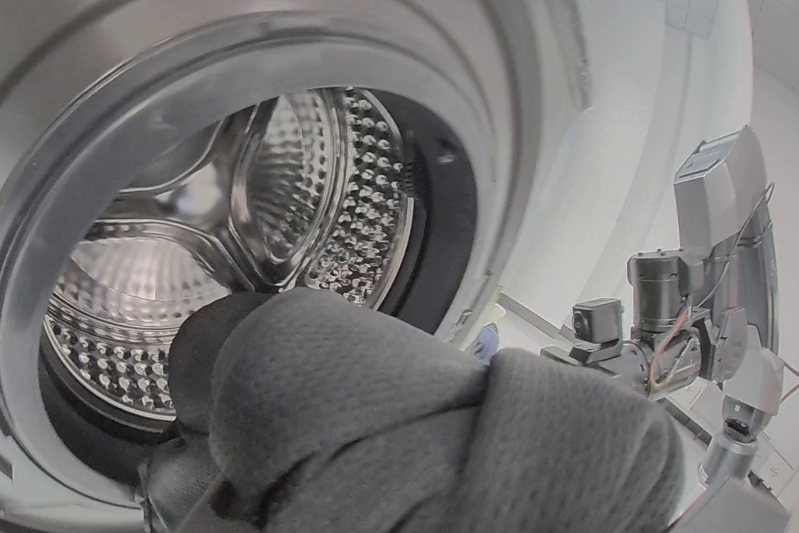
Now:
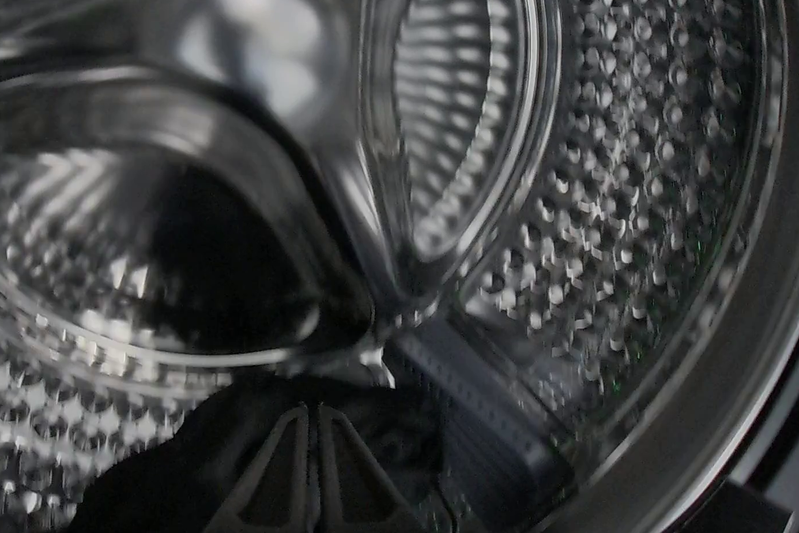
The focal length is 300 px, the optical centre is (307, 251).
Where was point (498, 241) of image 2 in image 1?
[315, 253]
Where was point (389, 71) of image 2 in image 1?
[244, 198]
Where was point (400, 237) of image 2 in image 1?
[262, 256]
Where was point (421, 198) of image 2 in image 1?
[270, 239]
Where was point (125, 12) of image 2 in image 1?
[139, 193]
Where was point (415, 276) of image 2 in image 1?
[273, 275]
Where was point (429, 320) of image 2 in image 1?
[283, 296]
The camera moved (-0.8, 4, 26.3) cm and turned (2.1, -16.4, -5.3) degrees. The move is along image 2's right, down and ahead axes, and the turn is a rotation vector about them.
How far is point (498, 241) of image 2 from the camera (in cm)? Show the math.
Same point in image 1: (315, 253)
Lens distortion: too large to triangulate
Depth by eye ≈ 23.9 cm
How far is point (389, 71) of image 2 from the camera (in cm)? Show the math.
Same point in image 1: (244, 198)
Lens distortion: too large to triangulate
Depth by eye ≈ 14.9 cm
